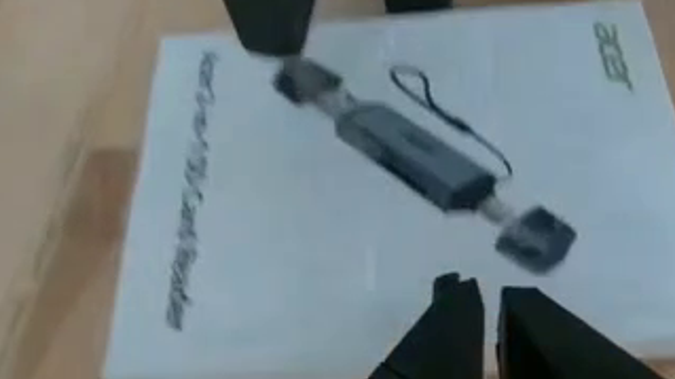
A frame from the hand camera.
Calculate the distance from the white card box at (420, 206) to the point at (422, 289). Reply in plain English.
The distance of the white card box at (420, 206) from the point at (422, 289) is about 1.9 cm.
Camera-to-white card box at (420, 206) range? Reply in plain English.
The camera is separated from the white card box at (420, 206) by 14.5 cm.
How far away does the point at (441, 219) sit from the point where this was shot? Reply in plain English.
The distance between the lens and the point at (441, 219) is 14.2 cm.
